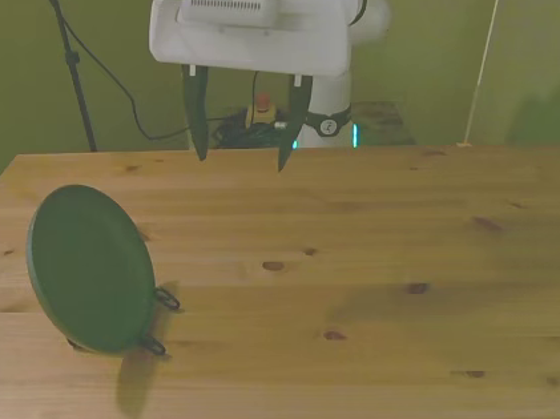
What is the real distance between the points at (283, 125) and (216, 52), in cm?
9.6
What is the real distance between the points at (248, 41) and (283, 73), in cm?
4.5
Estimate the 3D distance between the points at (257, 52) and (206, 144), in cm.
11.9
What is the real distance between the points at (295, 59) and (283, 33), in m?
0.025
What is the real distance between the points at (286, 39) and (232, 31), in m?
0.054
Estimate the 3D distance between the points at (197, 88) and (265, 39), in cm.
8.7
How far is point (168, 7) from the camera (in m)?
0.500
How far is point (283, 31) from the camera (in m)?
0.476
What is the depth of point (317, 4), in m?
0.460
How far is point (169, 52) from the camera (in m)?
0.514
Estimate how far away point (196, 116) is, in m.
0.532
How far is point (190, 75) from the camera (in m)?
0.521
